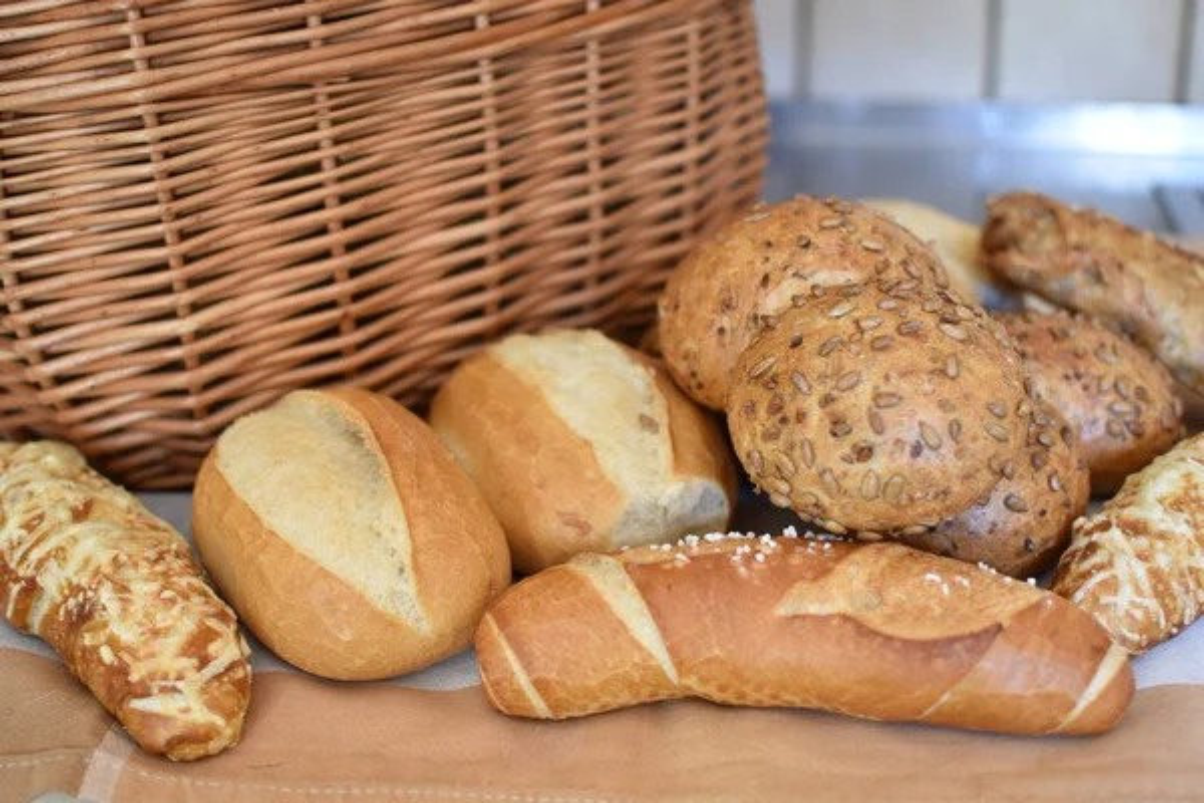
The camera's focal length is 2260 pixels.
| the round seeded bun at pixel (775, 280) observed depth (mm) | 749 |
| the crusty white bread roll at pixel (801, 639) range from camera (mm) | 685 |
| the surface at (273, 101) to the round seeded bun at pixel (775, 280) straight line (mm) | 177 |
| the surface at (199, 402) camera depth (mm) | 795 |
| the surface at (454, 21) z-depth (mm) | 775 |
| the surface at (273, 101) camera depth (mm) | 749 |
